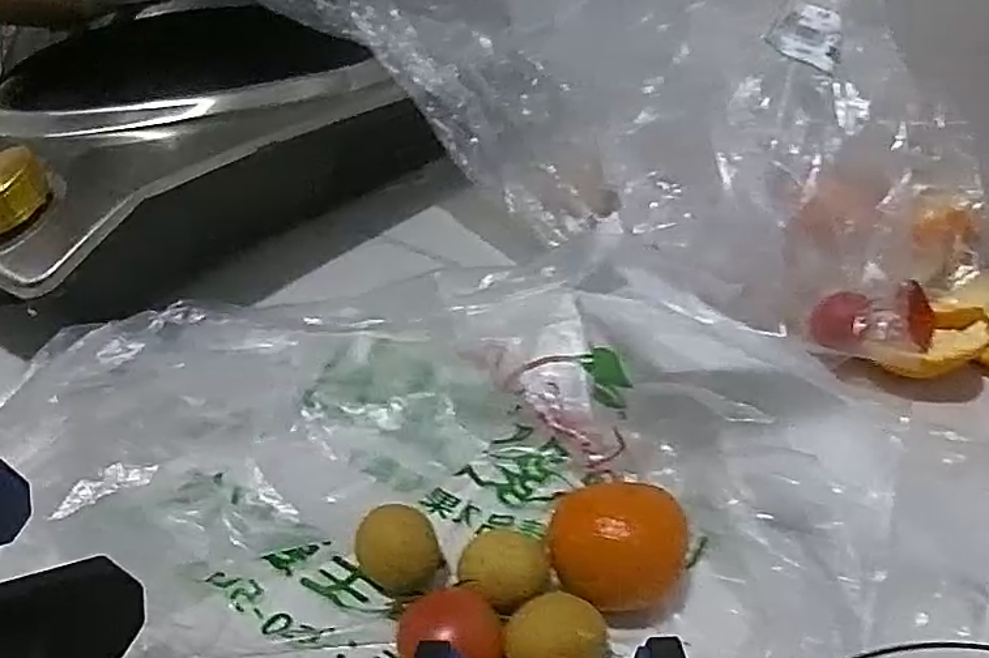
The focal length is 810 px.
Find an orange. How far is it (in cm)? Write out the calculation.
Pixel: (619, 535)
Edge pixels: (549, 547), (687, 547)
Apparent size = 687 - 549 = 138 px
True size ≈ 3.9 cm
Distance from the camera = focal length · true size / apparent size = 810 · 3.9 / 138 = 22.9 cm
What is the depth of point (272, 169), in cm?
35.3
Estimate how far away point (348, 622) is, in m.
0.224
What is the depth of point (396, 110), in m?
0.406
